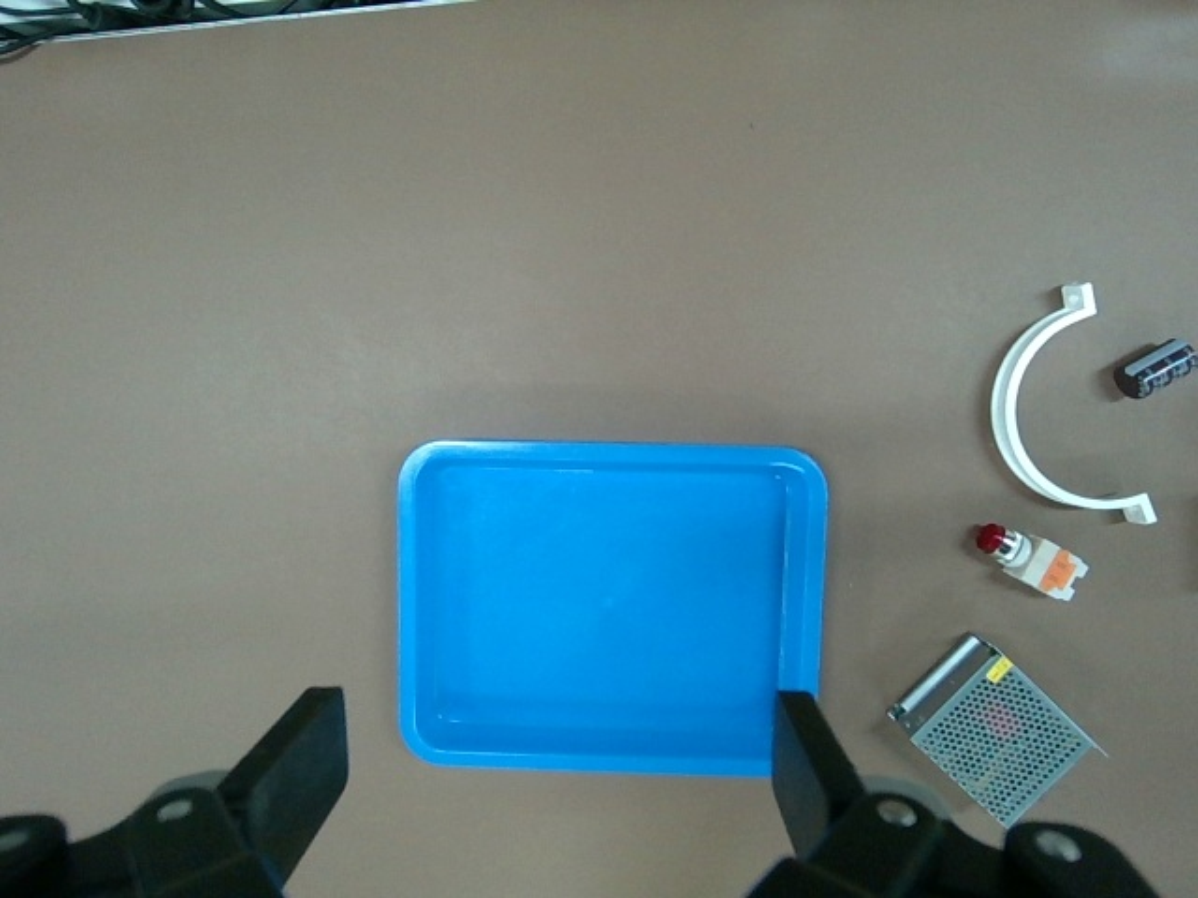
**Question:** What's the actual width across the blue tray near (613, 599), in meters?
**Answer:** Somewhere near 0.331 m.

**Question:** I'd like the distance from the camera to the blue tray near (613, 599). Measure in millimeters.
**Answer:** I'd say 597 mm.

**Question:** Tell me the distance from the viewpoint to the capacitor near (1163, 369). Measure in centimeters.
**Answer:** Estimated at 55.3 cm.

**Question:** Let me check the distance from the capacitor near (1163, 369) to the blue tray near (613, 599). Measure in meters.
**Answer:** Approximately 0.464 m.

